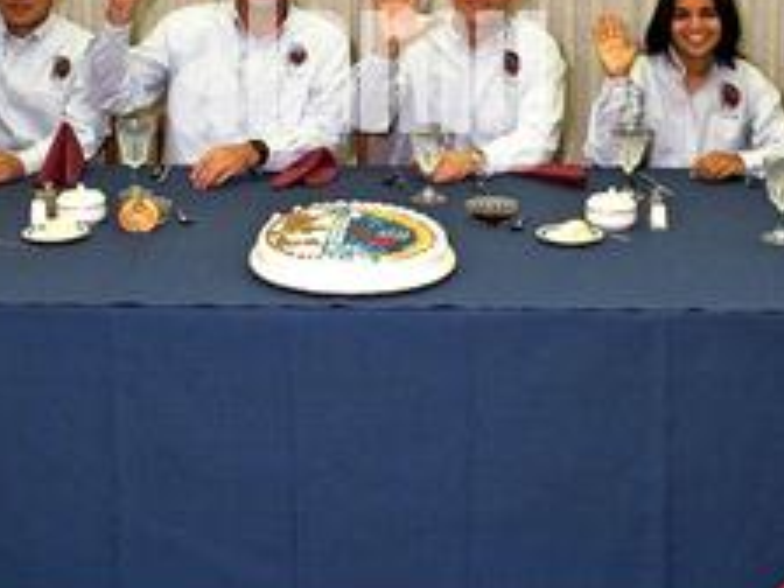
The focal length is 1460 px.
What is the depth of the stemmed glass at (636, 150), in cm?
270.3
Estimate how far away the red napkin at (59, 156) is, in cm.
285.5
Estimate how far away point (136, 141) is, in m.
2.79
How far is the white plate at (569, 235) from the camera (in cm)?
252.3
